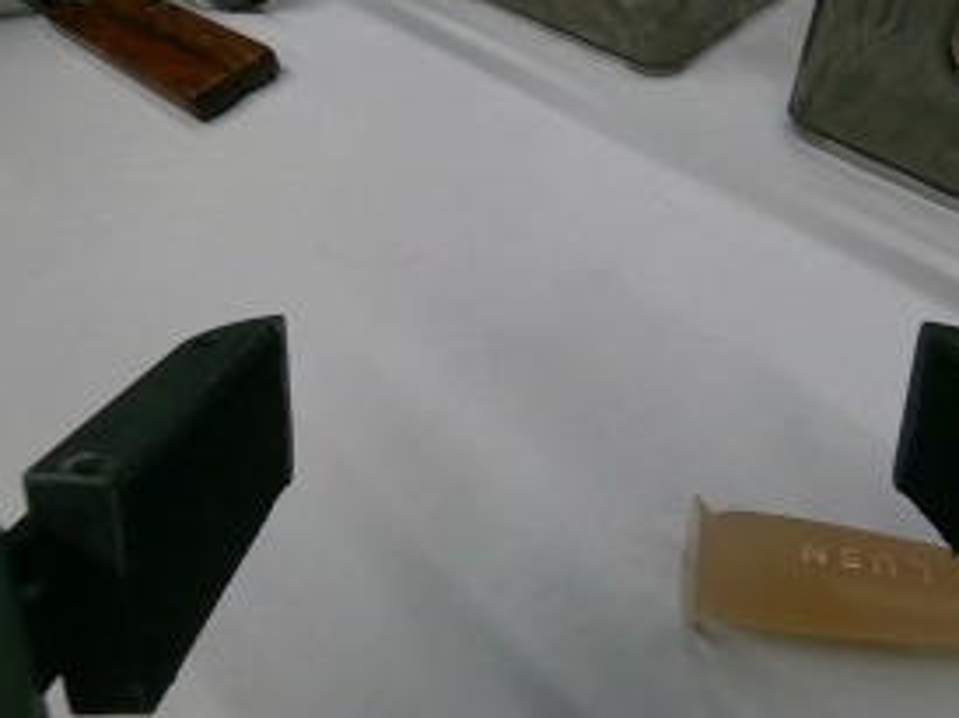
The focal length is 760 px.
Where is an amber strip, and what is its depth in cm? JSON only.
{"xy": [827, 576], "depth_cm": 11.6}
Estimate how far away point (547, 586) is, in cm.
13.3
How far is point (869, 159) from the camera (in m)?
0.199
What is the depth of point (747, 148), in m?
0.206
